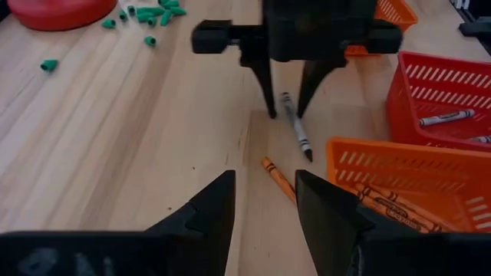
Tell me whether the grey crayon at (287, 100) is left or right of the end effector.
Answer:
Relative to the gripper, the grey crayon at (287, 100) is on the right.
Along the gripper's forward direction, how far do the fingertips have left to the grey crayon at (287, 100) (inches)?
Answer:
The forward offset of the grey crayon at (287, 100) from the gripper's fingertips along the gripper's pointing direction is 7.5 inches.
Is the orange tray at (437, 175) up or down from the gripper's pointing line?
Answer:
To aim directly at the orange tray at (437, 175), the end effector must shift, in its own frame, down.
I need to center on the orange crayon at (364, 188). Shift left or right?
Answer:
The side of the gripper that the orange crayon at (364, 188) is on is the right.
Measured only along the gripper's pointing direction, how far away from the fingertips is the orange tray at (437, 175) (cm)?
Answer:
For the fingertips to be even with the orange tray at (437, 175), the arm must advance 9.8 centimetres.
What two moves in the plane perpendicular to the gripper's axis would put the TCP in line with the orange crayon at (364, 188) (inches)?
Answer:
The sideways and vertical offset from the gripper's axis to the orange crayon at (364, 188) is 3.8 inches to the right and 2.5 inches down.
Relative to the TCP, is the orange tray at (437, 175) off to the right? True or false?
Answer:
true
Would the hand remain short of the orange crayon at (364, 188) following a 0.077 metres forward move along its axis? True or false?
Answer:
true
